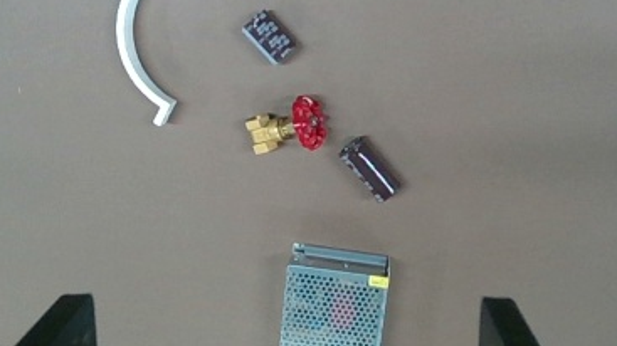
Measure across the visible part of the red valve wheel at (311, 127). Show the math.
Physical span ≈ 5.0 cm
Edges: (301, 96), (318, 147)
Span in the image = √((318 − 301)² + (147 − 96)²) = 54 px
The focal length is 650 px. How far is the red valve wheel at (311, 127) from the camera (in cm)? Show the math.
Depth = focal length × physical span / span in the image = 650 × 5.0 / 54 = 60.2 cm
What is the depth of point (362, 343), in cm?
63.7
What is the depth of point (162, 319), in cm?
69.1
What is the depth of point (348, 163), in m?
0.629
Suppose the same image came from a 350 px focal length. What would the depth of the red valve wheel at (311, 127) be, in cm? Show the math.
Depth = focal length × physical span / span in the image = 350 × 5.0 / 54 = 32.4 cm
